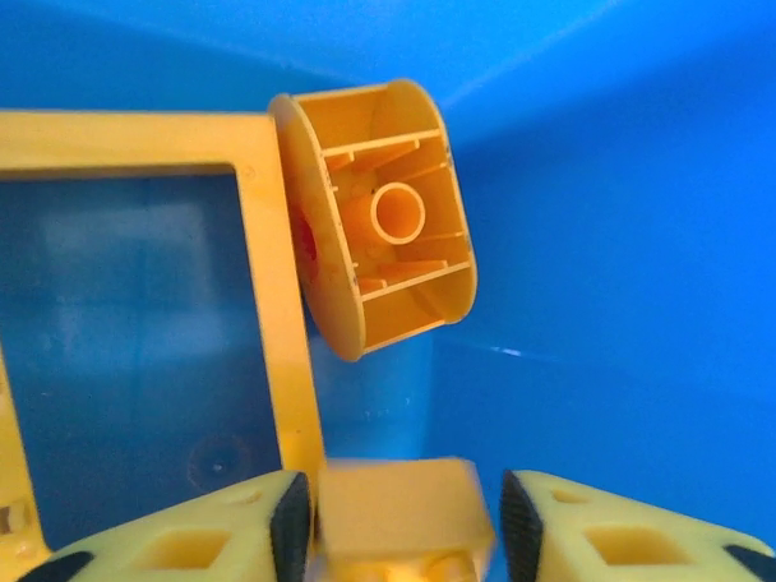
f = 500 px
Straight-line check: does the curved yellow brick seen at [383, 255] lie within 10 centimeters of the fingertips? Yep.
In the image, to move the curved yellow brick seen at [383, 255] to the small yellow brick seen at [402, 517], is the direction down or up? Down.
